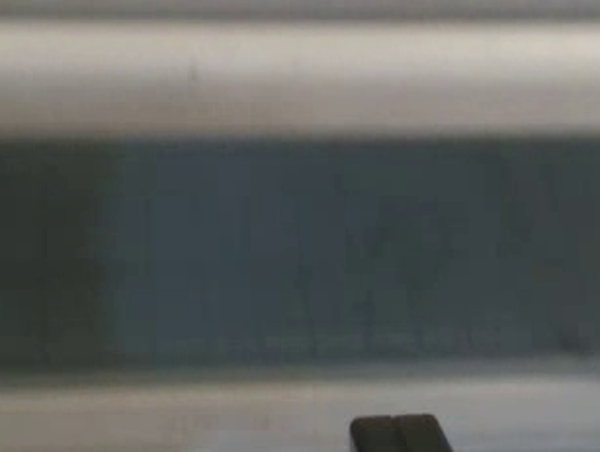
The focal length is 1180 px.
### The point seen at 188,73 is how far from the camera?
28.4 cm

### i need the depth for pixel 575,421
53.4 cm

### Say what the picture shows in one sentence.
The picture shows a blurry close-up of a dark, flat panel between two pale horizontal bands, with a black gripper tip at the bottom edge.

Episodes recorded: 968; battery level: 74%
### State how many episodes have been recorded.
968 episodes

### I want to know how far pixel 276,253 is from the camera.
57.4 cm

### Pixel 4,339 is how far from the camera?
51.6 cm

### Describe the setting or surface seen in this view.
The view is filled by a smooth, pale surface with a wide, dark horizontal panel running across it.

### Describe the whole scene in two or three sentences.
A blurry close-up shows a dark blue-grey panel stretching across the middle, with pale beige-grey bands above and below it. A small black piece, probably the tip of the gripper, pokes in at the bottom edge, right of centre. No other separate objects stand out.

